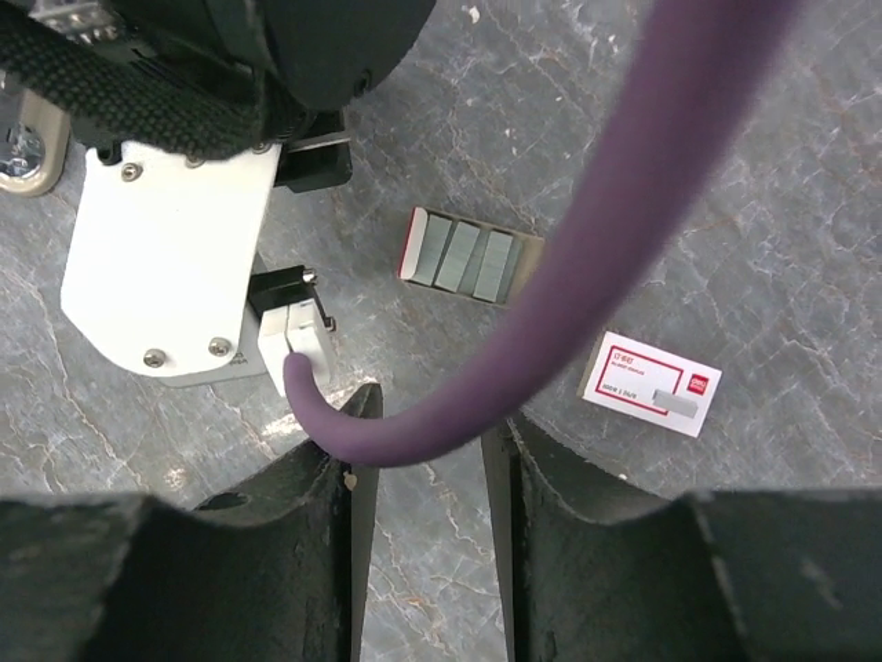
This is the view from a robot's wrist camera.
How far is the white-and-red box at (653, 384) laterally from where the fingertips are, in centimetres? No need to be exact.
Maybe 12 centimetres to the right.
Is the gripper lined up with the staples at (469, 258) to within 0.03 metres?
no
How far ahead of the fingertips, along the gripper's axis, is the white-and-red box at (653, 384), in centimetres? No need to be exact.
Something like 8 centimetres.
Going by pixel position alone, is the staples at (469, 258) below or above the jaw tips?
The staples at (469, 258) appears above the jaw tips in the photo.
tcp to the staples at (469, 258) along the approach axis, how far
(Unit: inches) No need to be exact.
Around 5 inches to go.
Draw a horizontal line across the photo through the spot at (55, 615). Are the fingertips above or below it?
The fingertips appear above the spot at (55, 615) in the photo.
